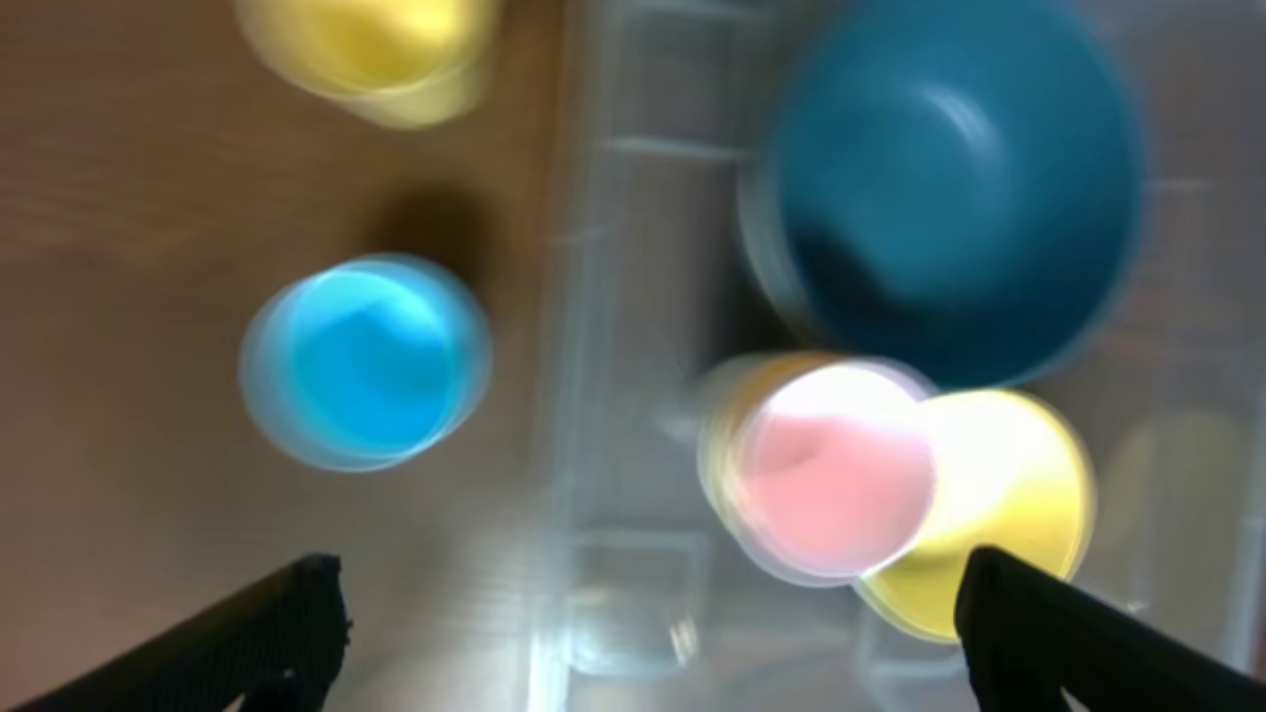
Q: Which way would a fan aimed from the yellow cup near (366,40) at the pink cup near (831,465) push the air, left or right as seen by the camera?
A: Right
Q: Would shifting the blue cup near (366,360) to the left, in the camera's view, reduce its clearance from the pink cup near (831,465)?
A: No
Q: Which way should the blue cup near (366,360) slide to reach the farther side edge of the photo, right or left?
A: Right
Q: Should the operator aim the camera further right or left to push the yellow cup near (366,40) out of the frame sooner?
A: Right
